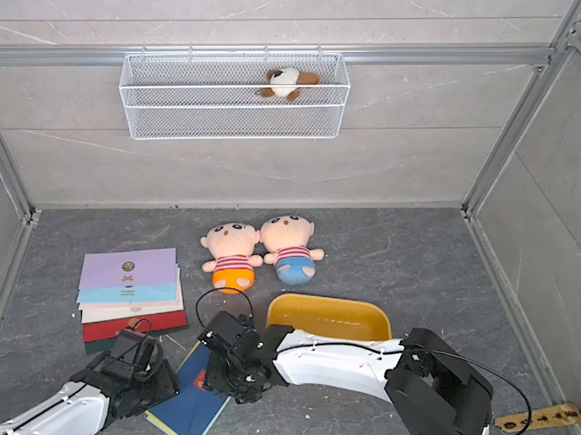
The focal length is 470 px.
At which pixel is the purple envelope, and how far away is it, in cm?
(139, 265), 110.4 cm
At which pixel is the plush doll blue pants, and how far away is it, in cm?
(287, 238), 106.7 cm
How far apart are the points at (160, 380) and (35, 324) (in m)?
0.36
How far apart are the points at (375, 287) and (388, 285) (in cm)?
2.9
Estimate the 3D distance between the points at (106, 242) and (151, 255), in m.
0.12
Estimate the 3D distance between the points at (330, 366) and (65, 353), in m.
0.61
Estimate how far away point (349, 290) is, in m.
1.07
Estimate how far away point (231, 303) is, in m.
1.04
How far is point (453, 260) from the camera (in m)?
1.12
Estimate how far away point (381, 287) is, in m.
1.07
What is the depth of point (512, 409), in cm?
89.2
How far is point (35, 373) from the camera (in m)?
0.94
